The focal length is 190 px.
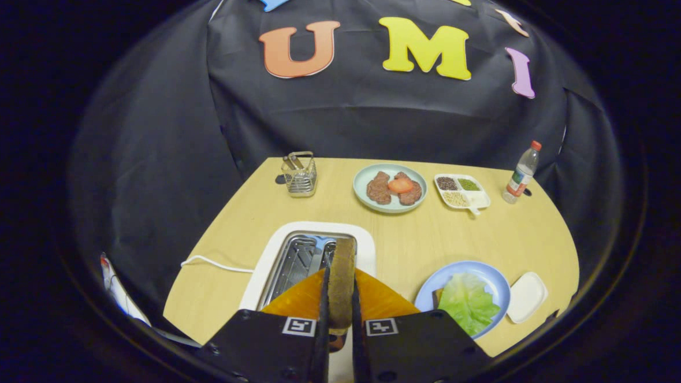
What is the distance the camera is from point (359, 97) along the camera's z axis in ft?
1.970

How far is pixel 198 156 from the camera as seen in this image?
59.3 centimetres

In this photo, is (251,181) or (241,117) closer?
(251,181)

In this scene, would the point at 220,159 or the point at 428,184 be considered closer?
the point at 428,184

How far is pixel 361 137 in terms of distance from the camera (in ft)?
2.301

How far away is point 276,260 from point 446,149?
783 mm

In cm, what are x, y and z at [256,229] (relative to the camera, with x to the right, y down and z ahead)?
(-20.3, 10.5, 40.7)

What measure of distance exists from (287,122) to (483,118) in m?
0.830

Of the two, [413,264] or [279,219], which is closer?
[413,264]

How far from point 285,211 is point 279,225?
5.2 centimetres

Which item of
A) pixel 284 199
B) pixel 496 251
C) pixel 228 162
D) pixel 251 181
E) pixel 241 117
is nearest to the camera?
pixel 496 251

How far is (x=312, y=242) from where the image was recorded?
0.208 meters

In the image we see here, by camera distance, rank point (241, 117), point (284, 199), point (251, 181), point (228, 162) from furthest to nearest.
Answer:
point (228, 162)
point (241, 117)
point (251, 181)
point (284, 199)

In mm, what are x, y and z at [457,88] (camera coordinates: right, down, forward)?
(457, -469, 507)

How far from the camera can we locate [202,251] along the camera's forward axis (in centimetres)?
33.3

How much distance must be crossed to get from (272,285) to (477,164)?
37.01 inches

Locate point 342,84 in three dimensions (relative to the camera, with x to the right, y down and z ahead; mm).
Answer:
(2, -449, 571)

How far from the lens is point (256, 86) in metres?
0.570

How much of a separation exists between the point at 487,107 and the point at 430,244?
714 millimetres

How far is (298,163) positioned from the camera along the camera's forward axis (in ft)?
1.441

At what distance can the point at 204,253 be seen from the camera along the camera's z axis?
0.327 meters

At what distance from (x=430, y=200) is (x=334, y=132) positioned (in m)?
0.457

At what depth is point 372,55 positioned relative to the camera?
483mm
